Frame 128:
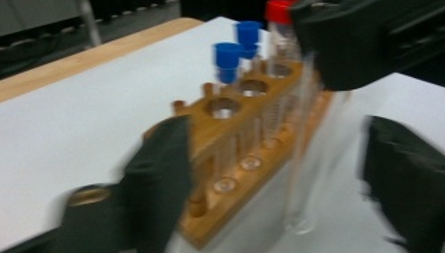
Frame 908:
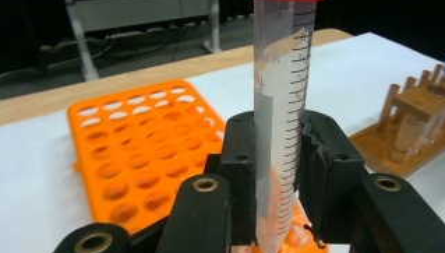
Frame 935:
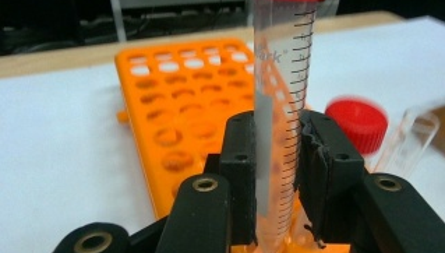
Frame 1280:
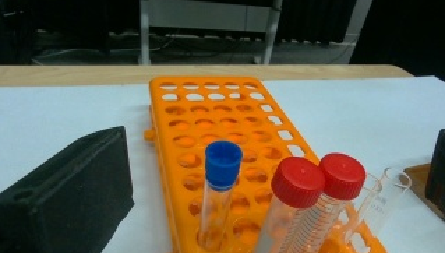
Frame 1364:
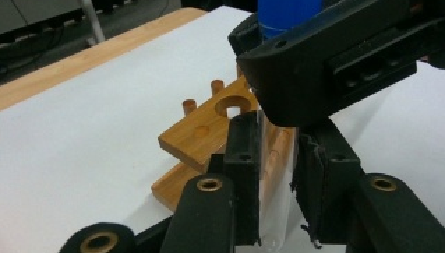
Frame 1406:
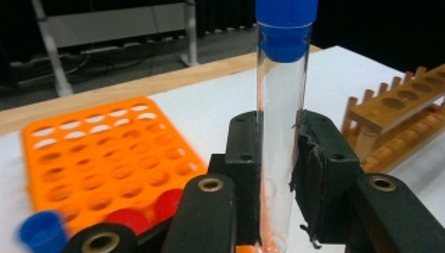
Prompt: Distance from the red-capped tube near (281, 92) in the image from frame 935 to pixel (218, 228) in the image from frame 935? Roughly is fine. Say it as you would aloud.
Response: four centimetres

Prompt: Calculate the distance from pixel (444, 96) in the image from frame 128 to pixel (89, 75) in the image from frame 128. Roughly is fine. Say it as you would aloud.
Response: forty-three centimetres

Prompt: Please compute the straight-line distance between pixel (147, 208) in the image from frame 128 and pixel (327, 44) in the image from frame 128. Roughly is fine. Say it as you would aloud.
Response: seven centimetres

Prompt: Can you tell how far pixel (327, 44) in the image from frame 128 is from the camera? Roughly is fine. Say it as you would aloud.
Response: eight centimetres

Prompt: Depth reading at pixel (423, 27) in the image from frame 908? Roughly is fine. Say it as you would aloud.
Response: one hundred three centimetres

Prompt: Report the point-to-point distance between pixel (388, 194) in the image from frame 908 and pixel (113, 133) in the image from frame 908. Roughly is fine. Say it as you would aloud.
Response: twenty-five centimetres

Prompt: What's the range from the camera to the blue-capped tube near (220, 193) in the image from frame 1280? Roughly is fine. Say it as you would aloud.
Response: fourteen centimetres

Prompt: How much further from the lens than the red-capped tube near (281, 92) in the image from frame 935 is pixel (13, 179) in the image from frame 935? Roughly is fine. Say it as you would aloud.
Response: fifteen centimetres

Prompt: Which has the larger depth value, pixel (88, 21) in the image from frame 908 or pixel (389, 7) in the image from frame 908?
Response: pixel (88, 21) in the image from frame 908

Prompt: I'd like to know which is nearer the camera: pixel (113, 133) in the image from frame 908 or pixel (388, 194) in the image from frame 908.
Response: pixel (388, 194) in the image from frame 908

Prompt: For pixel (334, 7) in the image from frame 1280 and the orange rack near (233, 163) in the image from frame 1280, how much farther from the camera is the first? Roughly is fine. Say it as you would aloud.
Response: two hundred twenty-six centimetres

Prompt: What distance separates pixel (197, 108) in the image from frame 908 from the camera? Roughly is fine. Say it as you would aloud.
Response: thirty-one centimetres

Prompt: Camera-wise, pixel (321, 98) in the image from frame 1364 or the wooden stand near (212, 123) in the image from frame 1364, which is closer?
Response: pixel (321, 98) in the image from frame 1364

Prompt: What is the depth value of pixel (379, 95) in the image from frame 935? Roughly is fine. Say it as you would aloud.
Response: thirty-three centimetres

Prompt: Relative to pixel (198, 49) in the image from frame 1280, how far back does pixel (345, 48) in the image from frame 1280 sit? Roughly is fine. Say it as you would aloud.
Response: fifty-one centimetres

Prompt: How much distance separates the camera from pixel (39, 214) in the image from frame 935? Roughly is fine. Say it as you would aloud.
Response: twenty-one centimetres

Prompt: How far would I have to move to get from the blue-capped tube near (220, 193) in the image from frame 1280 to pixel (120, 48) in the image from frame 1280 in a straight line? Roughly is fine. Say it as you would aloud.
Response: two hundred two centimetres

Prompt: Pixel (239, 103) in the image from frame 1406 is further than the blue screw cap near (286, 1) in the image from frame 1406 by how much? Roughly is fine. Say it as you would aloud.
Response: thirty-seven centimetres

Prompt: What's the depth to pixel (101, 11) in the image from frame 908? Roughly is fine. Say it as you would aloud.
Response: one hundred sixty centimetres

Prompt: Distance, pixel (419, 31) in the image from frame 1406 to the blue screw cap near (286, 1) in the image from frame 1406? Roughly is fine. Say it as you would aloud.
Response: one hundred sixteen centimetres

